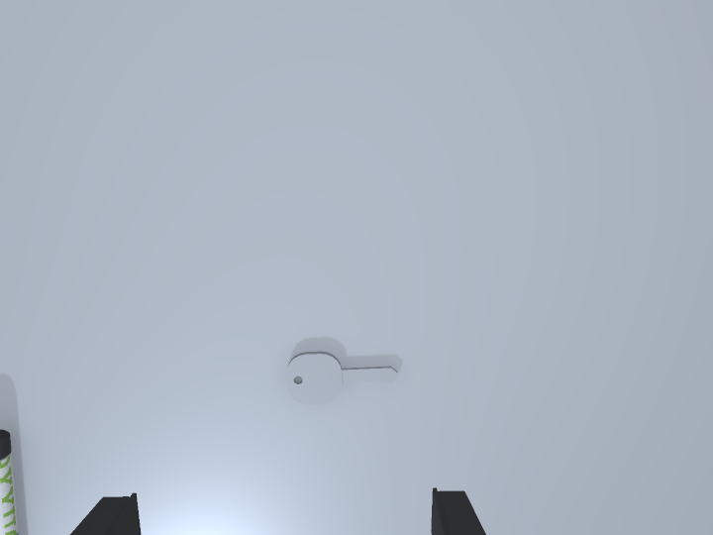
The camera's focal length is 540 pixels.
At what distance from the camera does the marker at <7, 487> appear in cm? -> 24.9
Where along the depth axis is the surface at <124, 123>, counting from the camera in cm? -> 22.1
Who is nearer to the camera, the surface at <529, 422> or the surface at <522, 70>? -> surface at <522, 70>
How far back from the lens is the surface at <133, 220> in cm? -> 23.0
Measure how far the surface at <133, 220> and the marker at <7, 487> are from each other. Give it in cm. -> 13.8
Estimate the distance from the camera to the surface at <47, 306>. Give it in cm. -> 23.8
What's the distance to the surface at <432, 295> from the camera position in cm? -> 24.2
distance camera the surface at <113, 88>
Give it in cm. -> 21.7
